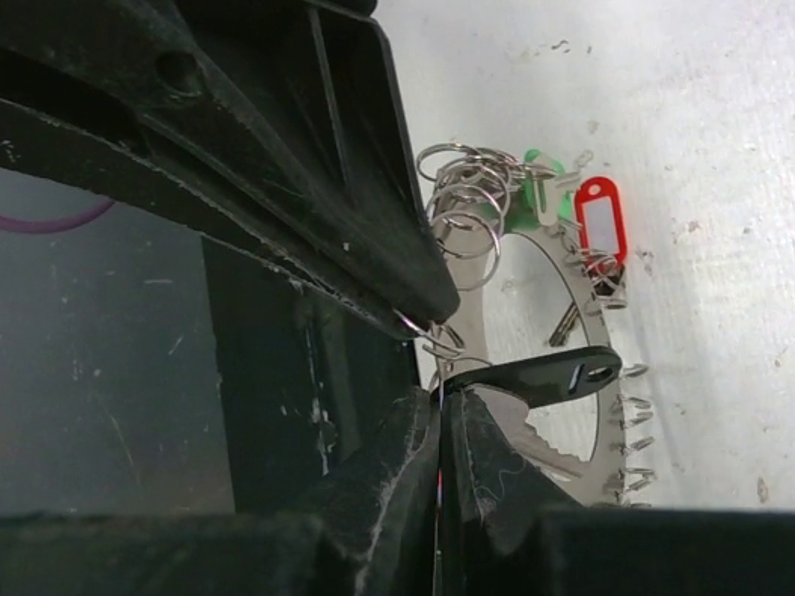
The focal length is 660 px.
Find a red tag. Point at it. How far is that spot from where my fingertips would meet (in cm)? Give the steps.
Where the fingertips would meet: pixel (439, 405), depth ~ 14.9 cm
Red tag: pixel (596, 204), depth ~ 31.7 cm
Forward = object depth - fingertip depth = 31.7 - 14.9 = 16.8 cm
Right of the fingertips ~ 7.3 cm
Down from the fingertips ~ -7.6 cm
Straight-line distance = sqrt(forward**2 + right**2 + down**2) = sqrt(16.8**2 + 7.3**2 + (-7.6)**2) = 19.8 cm
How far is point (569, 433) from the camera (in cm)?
31.2
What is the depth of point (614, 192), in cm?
31.8
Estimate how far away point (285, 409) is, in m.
0.388
